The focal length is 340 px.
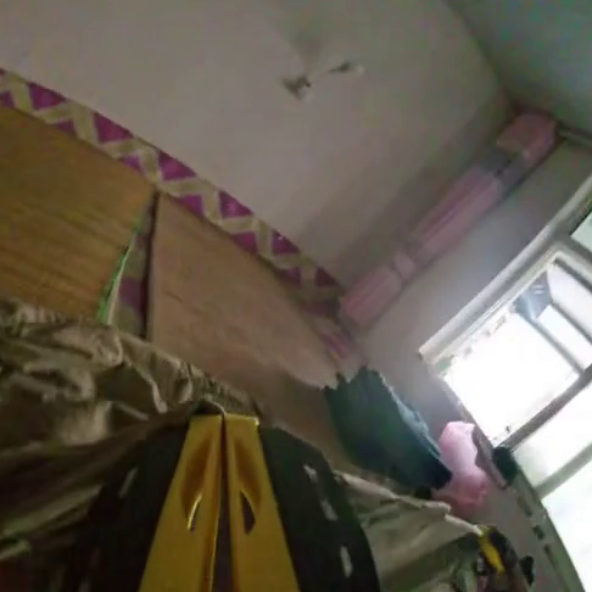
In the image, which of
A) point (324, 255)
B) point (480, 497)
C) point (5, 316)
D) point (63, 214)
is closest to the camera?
point (5, 316)

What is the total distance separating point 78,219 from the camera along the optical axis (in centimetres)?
75.5

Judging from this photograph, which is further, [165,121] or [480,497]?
[165,121]

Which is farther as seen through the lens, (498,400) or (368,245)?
(368,245)

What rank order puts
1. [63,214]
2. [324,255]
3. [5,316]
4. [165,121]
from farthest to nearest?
1. [324,255]
2. [165,121]
3. [63,214]
4. [5,316]

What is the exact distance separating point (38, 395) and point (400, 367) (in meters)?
2.027

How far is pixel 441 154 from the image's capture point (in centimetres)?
224.0

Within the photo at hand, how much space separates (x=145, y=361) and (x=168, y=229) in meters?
0.868

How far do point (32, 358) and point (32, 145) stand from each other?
42.75 inches

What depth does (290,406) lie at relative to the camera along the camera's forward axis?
805 mm

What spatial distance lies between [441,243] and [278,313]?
134.3 centimetres

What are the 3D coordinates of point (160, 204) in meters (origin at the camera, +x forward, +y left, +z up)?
(1.469, 0.578, 0.439)

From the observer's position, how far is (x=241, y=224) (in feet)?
6.794

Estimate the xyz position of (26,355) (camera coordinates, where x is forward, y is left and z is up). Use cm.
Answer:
(31.6, 31.2, -4.7)

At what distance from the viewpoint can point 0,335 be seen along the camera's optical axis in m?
0.305

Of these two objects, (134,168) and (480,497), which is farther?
(134,168)

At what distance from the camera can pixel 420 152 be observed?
7.219 feet

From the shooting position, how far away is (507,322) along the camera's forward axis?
193.1 cm

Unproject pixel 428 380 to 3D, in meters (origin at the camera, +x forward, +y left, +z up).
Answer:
(1.931, -0.793, -0.452)

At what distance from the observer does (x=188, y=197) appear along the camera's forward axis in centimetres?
186.6

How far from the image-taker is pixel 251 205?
2.047 metres

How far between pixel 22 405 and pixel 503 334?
2256 millimetres

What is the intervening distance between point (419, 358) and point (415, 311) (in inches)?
12.29
